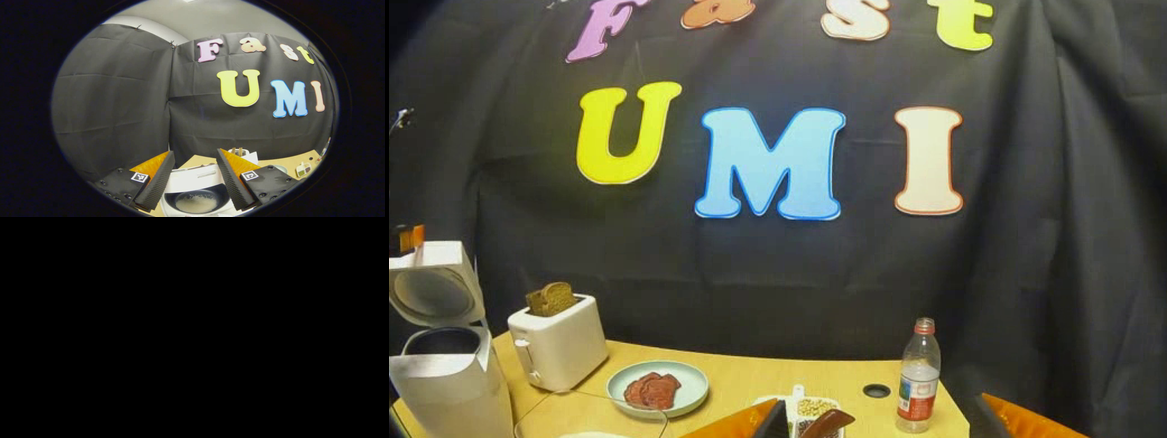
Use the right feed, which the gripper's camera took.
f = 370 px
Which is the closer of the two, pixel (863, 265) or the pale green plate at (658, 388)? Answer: The pale green plate at (658, 388).
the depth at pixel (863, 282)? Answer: About 829 mm.
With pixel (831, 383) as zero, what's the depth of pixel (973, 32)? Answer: About 120 mm.
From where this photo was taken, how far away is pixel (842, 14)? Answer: About 850 mm.
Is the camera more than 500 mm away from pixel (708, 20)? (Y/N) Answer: Y.
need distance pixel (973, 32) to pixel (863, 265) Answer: About 811 mm.
